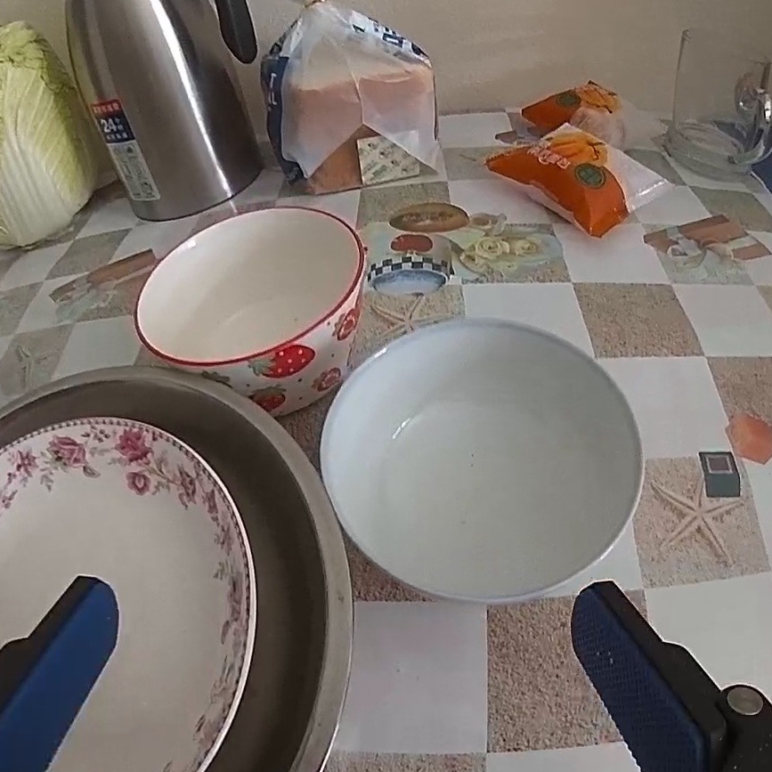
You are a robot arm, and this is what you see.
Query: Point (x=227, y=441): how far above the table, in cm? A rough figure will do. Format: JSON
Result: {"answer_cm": 5}
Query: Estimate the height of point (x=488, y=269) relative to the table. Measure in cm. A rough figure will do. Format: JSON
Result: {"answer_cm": 0}
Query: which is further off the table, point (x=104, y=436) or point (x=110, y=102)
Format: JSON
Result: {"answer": "point (x=110, y=102)"}
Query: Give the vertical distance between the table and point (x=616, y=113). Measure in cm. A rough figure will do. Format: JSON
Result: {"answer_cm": 4}
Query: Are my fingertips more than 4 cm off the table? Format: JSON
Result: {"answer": true}
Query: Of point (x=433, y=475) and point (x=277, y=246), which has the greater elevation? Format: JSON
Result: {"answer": "point (x=277, y=246)"}
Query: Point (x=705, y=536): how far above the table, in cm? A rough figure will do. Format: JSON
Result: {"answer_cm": 0}
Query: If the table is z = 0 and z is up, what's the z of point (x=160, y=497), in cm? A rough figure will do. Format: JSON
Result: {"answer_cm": 4}
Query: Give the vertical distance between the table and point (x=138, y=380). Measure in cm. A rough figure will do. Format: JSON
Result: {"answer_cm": 5}
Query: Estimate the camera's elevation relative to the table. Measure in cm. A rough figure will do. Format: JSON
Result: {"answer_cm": 21}
